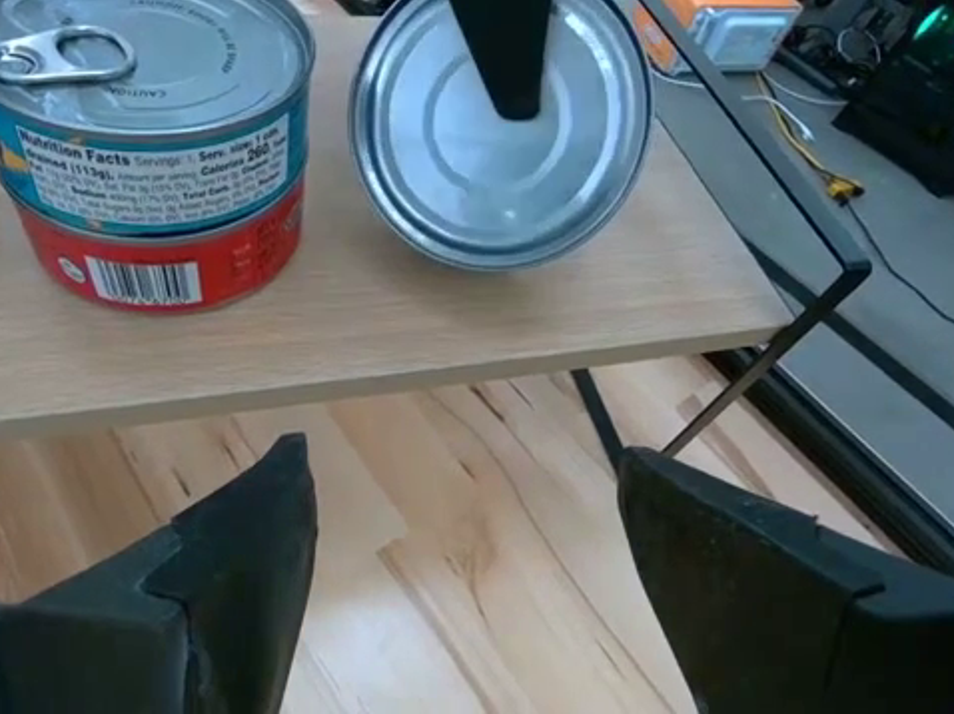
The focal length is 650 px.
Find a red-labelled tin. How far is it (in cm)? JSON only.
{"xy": [176, 274], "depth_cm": 17.1}
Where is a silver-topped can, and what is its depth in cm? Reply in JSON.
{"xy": [495, 192], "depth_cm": 19.5}
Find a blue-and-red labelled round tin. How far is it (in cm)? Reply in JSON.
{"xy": [136, 92], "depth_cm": 15.0}
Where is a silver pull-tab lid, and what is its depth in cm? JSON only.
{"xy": [26, 62], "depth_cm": 14.5}
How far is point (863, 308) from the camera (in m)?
1.730
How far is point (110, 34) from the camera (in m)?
0.158
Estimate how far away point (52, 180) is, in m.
0.145
